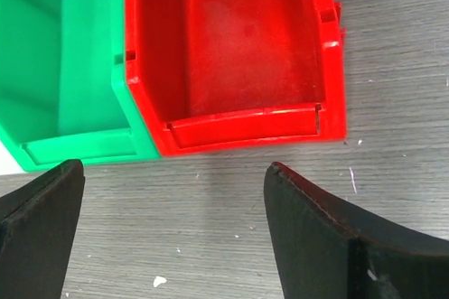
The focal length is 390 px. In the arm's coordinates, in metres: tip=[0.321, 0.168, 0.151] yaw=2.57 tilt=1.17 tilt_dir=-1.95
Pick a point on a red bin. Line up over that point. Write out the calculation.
Red bin: at (235, 39)
Where the gripper would land: (252, 195)
Gap right in the image ≈ -0.005 m
Gap up in the image ≈ 0.115 m
Image right, in the arm's axes = (cos(yaw), sin(yaw)) = (cos(2.57), sin(2.57)) = (-0.841, 0.541)
Image up, in the arm's axes = (-sin(yaw), cos(yaw)) = (-0.541, -0.841)
Move = gap right × image right + gap up × image up = -0.005 × (-0.841, 0.541) + 0.115 × (-0.541, -0.841) = (-0.058, -0.099) m
New position = tip + move = (0.321, 0.168) + (-0.058, -0.099) = (0.263, 0.069) m
Length of the move = √((-0.058)² + (-0.099)²) = 0.115 m
Lined up to begin with (within 0.02 m)? 0.115 ≥ 0.02, so no
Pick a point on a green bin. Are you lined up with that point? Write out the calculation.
Green bin: at (57, 105)
Where the gripper would land: (252, 195)
Gap right in the image ≈ -0.168 m
Gap up in the image ≈ 0.082 m
Image right, in the arm's axes = (cos(yaw), sin(yaw)) = (cos(2.57), sin(2.57)) = (-0.841, 0.541)
Image up, in the arm's axes = (-sin(yaw), cos(yaw)) = (-0.541, -0.841)
Move = gap right × image right + gap up × image up = -0.168 × (-0.841, 0.541) + 0.082 × (-0.541, -0.841) = (0.097, -0.160) m
New position = tip + move = (0.321, 0.168) + (0.097, -0.160) = (0.418, 0.008) m
Length of the move = √(0.097² + (-0.160)²) = 0.187 m
Lined up (within 0.02 m)? 0.187 ≥ 0.02, so no
